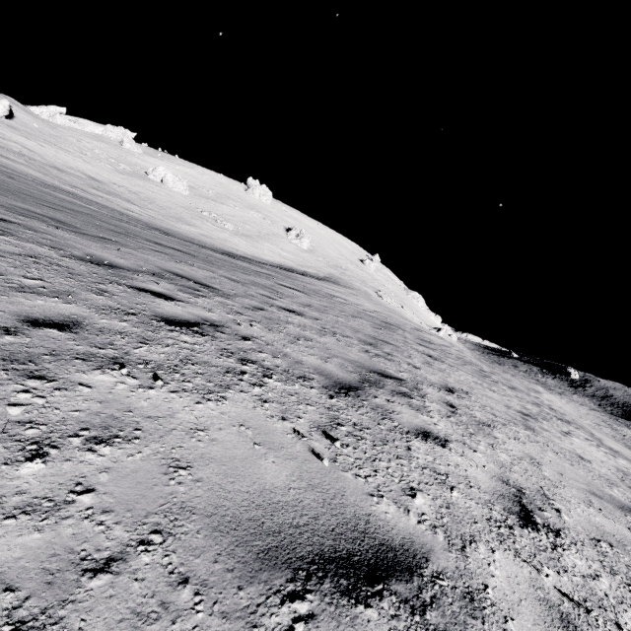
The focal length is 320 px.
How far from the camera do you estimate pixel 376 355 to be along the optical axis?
7.02 m

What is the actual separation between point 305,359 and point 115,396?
9.03 ft

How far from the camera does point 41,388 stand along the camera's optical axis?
6.04 ft

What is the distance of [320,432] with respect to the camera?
2.73 metres

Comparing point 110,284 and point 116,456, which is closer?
point 116,456

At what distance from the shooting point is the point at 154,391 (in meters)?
2.27

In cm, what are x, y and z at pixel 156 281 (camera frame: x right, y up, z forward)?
(-262, 56, 520)

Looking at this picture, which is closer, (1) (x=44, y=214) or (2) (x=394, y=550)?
(2) (x=394, y=550)

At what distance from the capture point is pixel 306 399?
10.6 feet

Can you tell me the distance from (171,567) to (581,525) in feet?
14.0

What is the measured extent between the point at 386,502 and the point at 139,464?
161cm

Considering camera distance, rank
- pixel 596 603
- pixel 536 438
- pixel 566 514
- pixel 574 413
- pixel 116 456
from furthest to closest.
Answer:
1. pixel 574 413
2. pixel 536 438
3. pixel 566 514
4. pixel 596 603
5. pixel 116 456

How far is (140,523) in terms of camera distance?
135 cm

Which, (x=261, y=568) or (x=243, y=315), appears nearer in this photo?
(x=261, y=568)

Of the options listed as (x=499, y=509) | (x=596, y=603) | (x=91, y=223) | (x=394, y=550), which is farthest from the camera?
(x=91, y=223)

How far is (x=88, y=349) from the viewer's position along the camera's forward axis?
7.97 feet

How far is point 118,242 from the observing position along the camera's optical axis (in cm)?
761

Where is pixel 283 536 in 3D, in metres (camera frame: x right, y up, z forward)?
(-0.16, -1.11, 1.58)

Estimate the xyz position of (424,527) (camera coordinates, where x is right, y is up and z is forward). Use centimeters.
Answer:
(73, -142, 211)

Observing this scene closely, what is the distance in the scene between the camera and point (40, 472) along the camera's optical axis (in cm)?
137

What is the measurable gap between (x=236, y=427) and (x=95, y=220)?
38.4ft

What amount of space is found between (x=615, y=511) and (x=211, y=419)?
5874mm

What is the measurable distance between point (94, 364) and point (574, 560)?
4.16 m
